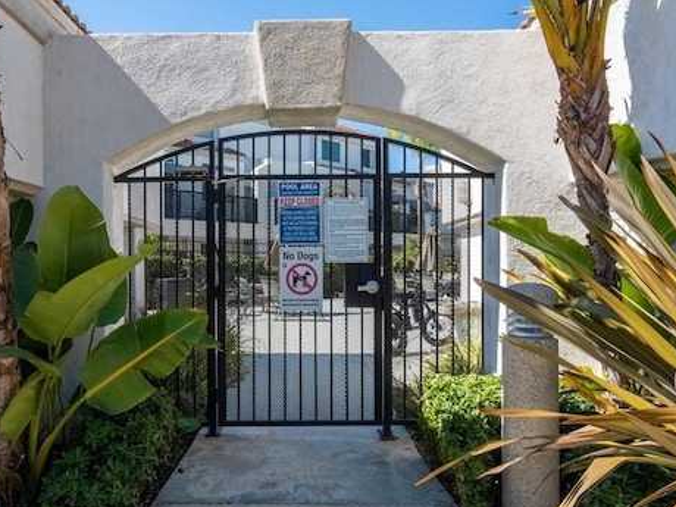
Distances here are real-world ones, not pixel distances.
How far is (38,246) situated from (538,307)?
309cm

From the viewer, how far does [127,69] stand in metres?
4.77

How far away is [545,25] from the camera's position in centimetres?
407

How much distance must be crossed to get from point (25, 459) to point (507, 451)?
10.7 ft

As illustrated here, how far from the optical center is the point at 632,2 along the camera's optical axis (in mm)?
4516

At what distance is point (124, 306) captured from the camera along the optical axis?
351cm

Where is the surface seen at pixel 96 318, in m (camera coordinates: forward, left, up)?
(3.34, 1.63, -0.43)

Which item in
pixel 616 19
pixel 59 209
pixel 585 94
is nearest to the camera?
pixel 59 209

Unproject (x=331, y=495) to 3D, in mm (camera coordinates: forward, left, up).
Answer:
(3858, 57, -1814)

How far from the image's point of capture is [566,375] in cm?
290

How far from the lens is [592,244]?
13.1 ft

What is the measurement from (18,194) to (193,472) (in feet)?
9.73

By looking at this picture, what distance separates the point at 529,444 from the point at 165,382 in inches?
139

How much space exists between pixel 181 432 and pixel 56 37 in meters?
3.99

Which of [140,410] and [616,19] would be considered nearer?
[140,410]

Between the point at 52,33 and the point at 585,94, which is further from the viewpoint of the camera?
the point at 52,33

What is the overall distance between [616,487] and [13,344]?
150 inches

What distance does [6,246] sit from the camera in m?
3.06

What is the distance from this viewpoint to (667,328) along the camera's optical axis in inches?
112

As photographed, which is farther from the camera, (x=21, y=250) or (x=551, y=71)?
(x=551, y=71)

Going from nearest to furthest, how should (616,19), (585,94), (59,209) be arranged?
1. (59,209)
2. (585,94)
3. (616,19)

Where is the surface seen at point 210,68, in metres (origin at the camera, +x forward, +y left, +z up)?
(4.85, 1.21, 1.75)

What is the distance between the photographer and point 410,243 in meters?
14.4
